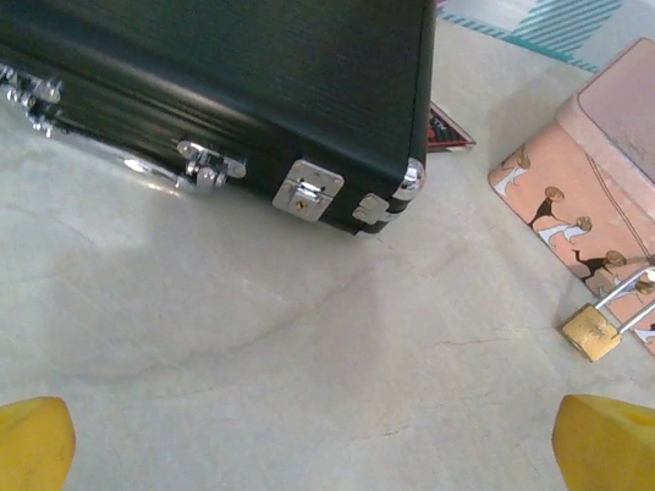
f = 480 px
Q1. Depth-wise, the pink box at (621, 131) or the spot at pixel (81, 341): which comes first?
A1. The spot at pixel (81, 341)

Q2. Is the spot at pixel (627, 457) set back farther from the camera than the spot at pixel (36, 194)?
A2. No

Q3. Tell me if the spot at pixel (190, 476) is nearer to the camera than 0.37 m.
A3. Yes

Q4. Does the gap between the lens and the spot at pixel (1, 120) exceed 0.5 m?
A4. No

